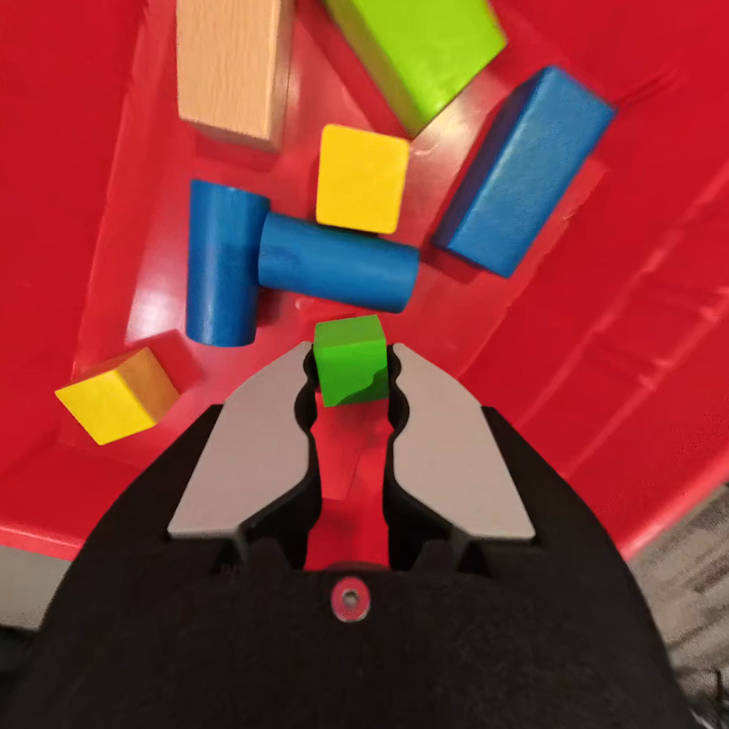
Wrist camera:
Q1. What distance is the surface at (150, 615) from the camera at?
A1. about 0.046 m

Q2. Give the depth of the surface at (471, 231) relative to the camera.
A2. about 0.125 m

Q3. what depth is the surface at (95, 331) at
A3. about 0.154 m

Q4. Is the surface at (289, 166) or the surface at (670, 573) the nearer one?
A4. the surface at (289, 166)

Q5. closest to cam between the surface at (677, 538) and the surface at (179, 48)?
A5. the surface at (179, 48)

